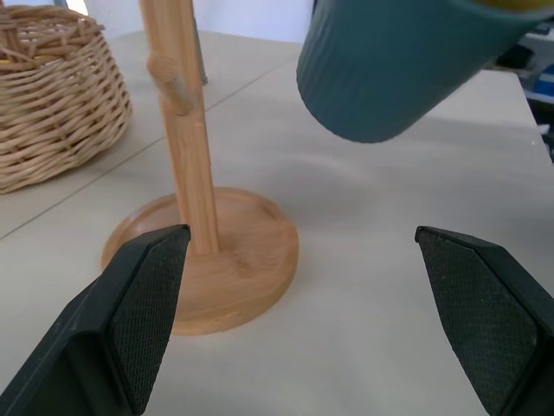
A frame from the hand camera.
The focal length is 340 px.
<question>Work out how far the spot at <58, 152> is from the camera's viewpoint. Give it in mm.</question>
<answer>It's roughly 288 mm from the lens.</answer>
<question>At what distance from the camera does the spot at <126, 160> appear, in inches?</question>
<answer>Its depth is about 13.1 in.</answer>
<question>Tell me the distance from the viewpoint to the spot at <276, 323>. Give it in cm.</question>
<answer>It's 19.8 cm away.</answer>
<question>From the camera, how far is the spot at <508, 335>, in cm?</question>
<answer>The spot at <508, 335> sits about 6.4 cm away.</answer>
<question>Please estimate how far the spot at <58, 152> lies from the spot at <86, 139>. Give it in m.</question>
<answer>About 0.026 m apart.</answer>
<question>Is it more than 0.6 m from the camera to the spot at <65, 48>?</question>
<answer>No</answer>
